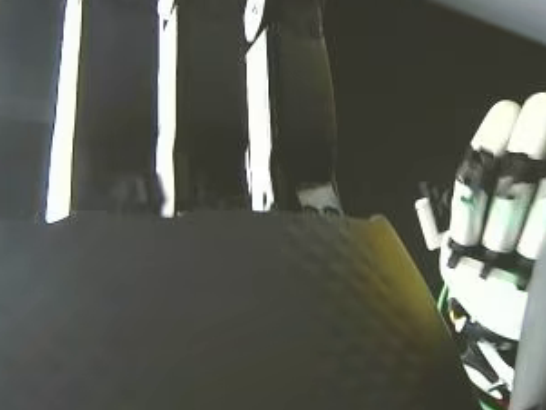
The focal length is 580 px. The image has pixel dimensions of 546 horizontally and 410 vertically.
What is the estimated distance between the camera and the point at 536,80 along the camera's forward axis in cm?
77.8

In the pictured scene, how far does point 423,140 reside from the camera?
79.1cm

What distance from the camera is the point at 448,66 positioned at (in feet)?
2.597

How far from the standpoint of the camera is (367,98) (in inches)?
31.51

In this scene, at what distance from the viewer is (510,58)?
78.4 cm

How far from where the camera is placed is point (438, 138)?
789 millimetres

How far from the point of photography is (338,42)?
810 mm
